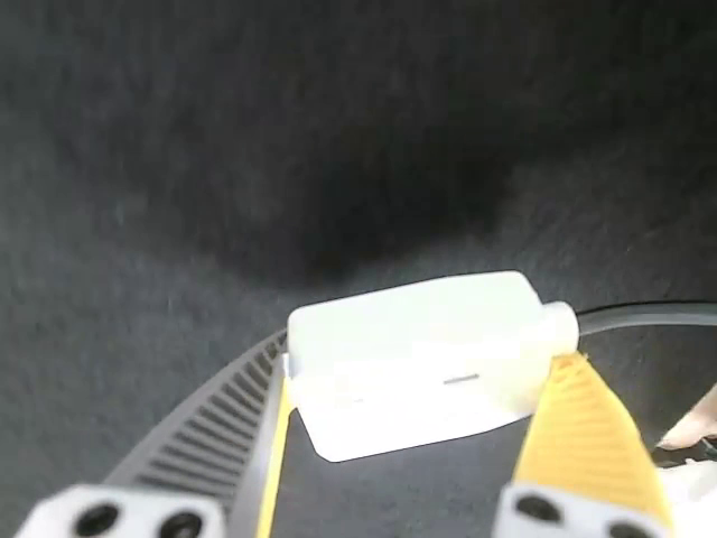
Q1. How long is the white plastic socket block located at (441,359) in reality? Report lengths in cm.
A1. 6.0 cm.

Q2. From where this photo was taken, how far away is the white plastic socket block located at (441,359)? Report lengths in cm.
A2. 10.0 cm.

